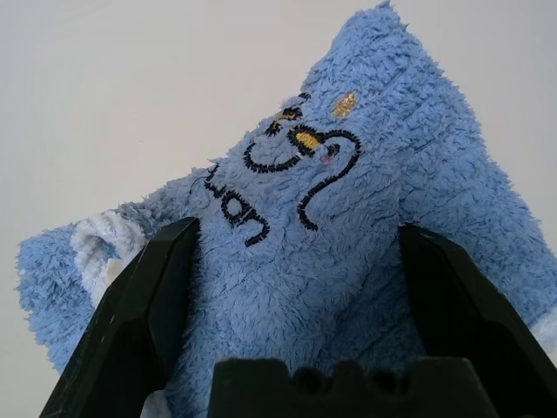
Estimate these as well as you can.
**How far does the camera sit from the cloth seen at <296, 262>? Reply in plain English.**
Close to 0.105 metres.

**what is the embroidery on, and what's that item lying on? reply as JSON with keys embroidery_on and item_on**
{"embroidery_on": "fluffy blue cloth", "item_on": "plain pale surface"}

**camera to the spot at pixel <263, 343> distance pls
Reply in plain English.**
Looks like 0.098 metres.

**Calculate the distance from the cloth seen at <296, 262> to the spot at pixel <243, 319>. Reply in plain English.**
Looks like 0.023 metres.

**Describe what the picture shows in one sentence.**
A fluffy blue cloth with black and yellow embroidery lies bunched up on a plain pale surface, with black gripper fingers reaching in from the bottom of the frame.

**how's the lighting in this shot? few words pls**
Soft and fairly even, slightly dim

